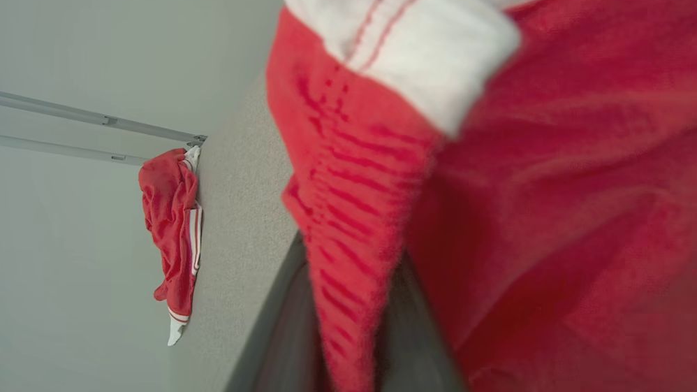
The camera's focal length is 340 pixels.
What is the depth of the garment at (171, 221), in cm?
53.7
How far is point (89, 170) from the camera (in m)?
0.95
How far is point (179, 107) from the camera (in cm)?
99.4
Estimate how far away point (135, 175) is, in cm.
100.5
